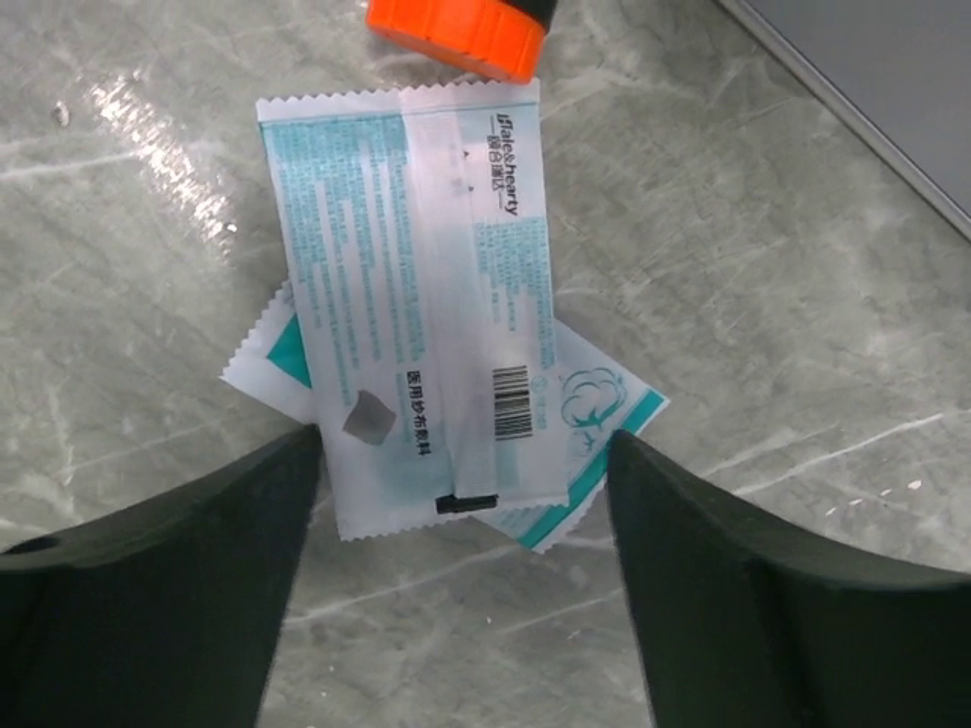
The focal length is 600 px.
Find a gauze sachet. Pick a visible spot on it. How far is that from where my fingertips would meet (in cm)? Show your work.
Where the fingertips would meet: pixel (459, 438), depth: about 14.9 cm
Gauze sachet: pixel (410, 188), depth: about 13.4 cm
Forward = object depth - fingertip depth = 13.4 - 14.9 = -1.5 cm
Right of the fingertips: about -1.1 cm
Down from the fingertips: about -5.8 cm
Distance = sqrt(forward^2 + right^2 + down^2) = sqrt((-1.5)^2 + (-1.1)^2 + (-5.8)^2) = 6.1 cm
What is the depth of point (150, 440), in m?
0.147
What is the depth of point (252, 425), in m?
0.149
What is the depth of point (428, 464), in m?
0.154
